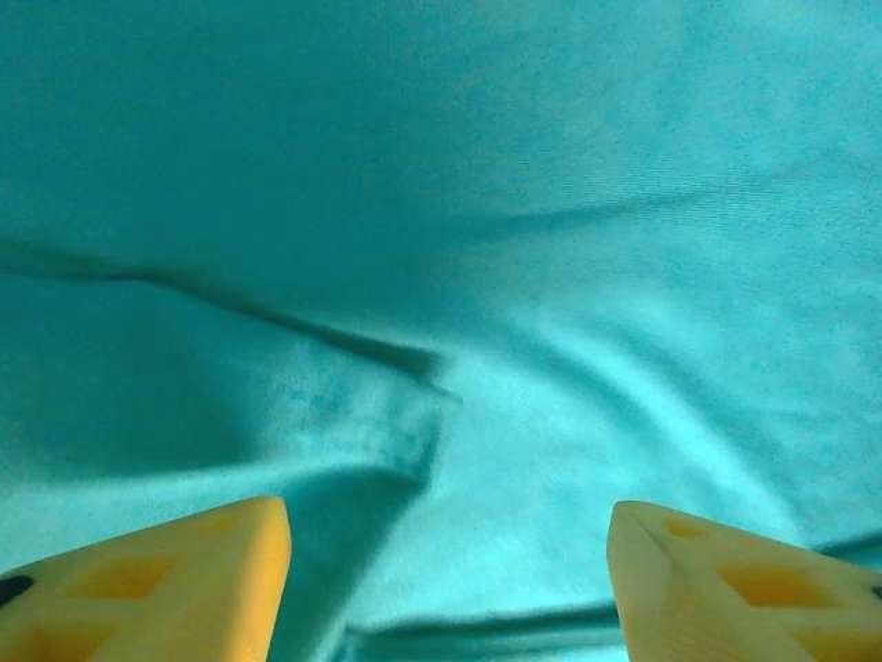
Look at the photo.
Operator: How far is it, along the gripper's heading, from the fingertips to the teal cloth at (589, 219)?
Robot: Estimated 0.049 metres.
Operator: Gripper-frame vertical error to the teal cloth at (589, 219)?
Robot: It's 0.041 metres up.
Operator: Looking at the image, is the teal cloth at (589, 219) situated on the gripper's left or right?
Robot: Right for the teal cloth at (589, 219).
